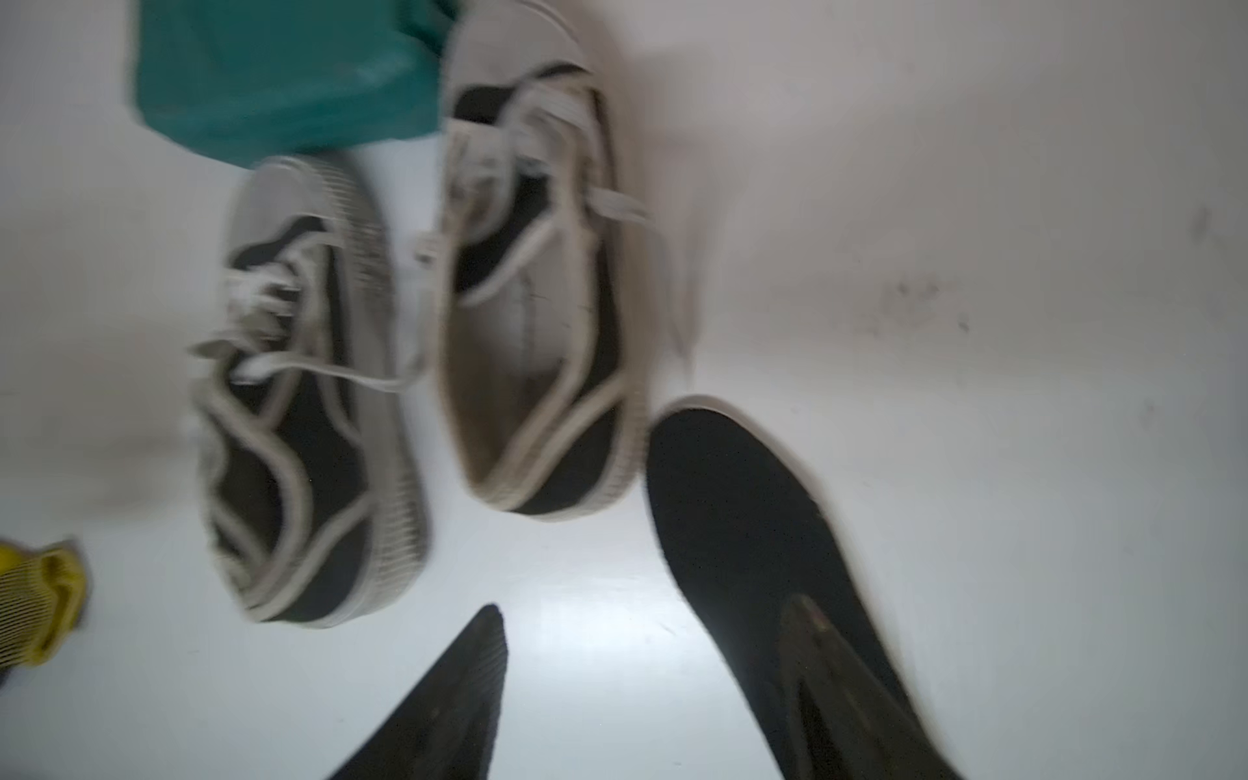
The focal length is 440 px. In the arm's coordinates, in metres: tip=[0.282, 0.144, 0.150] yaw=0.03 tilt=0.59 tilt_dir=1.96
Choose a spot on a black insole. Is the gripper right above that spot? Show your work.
Black insole: at (743, 513)
Where the gripper would land: (692, 514)
Error right in the picture ≈ 0.025 m
Error up in the picture ≈ 0.002 m
Picture right, in the arm's axes = (cos(yaw), sin(yaw)) = (cos(0.03), sin(0.03)) = (1.000, 0.030)
Picture up, in the arm's axes = (-sin(yaw), cos(yaw)) = (-0.030, 1.000)
Move = error right × picture right + error up × picture up = 0.025 × (1.000, 0.030) + 0.002 × (-0.030, 1.000) = (0.025, 0.003) m
Target = tip + move = (0.282, 0.144) + (0.025, 0.003) = (0.307, 0.147) m
Distance to move = √(0.025² + 0.003²) = 0.025 m
Lined up (within 0.02 m)? 0.025 ≥ 0.02, so no
